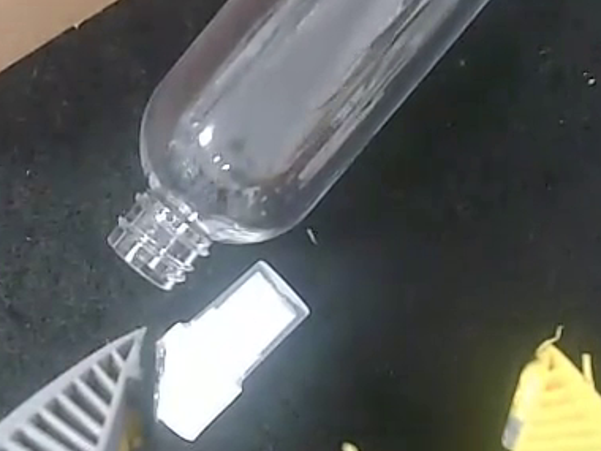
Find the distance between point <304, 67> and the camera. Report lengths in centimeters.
It's about 15.1 cm away.
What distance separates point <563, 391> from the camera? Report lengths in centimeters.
11.9 cm, roughly.
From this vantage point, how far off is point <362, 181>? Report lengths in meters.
Looks like 0.182 m.
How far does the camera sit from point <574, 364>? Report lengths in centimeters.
It's 18.7 cm away.
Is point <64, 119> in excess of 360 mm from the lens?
No
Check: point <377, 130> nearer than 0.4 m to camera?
Yes
